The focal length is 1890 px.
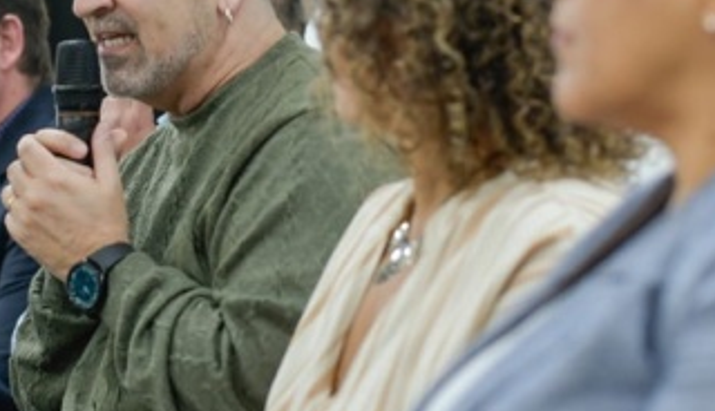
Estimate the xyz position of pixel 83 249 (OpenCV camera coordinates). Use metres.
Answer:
(-0.27, 0.04, 1.86)

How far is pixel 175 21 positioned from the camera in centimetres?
204

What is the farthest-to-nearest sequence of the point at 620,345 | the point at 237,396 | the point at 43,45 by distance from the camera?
the point at 43,45 > the point at 237,396 > the point at 620,345

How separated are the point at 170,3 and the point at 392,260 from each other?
0.61 metres

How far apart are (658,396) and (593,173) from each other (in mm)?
546

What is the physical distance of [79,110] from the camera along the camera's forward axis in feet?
6.77

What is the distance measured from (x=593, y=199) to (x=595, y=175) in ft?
0.22

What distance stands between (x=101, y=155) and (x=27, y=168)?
3.1 inches

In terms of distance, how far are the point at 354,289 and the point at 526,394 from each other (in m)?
0.53

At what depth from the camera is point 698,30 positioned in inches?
39.8

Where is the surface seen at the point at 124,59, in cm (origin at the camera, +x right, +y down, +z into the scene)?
(-26, -16, 206)

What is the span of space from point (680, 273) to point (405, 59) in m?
0.53

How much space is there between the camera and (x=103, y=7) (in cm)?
207

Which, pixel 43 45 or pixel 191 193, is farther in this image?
pixel 43 45

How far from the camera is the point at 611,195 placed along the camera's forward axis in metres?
1.44

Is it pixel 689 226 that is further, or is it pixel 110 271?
pixel 110 271

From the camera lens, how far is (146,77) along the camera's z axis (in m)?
2.04

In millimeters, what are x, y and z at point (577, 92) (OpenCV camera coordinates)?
(122, -63, 1060)

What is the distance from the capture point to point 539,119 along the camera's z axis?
4.80 feet

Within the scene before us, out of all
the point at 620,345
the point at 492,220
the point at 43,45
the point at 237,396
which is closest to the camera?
the point at 620,345

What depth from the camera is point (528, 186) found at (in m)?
1.43

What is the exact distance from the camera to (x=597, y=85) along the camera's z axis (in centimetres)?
105
